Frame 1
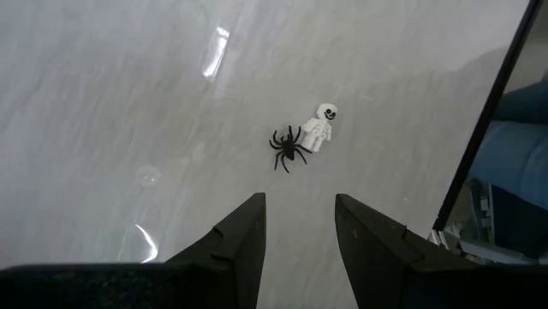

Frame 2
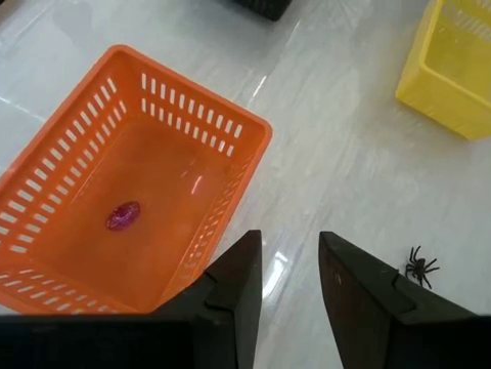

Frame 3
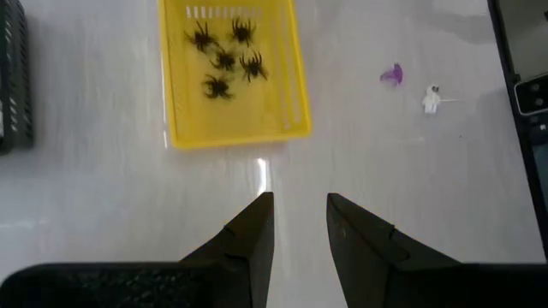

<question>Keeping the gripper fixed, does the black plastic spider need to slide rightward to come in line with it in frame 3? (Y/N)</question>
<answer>Y</answer>
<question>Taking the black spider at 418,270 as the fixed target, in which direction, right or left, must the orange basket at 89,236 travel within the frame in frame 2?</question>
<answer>Right</answer>
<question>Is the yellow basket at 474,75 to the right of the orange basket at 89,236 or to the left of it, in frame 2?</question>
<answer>Right</answer>
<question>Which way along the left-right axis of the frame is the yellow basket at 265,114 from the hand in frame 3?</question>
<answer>Left</answer>
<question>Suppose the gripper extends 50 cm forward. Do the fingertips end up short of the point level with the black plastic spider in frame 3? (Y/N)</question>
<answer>N</answer>
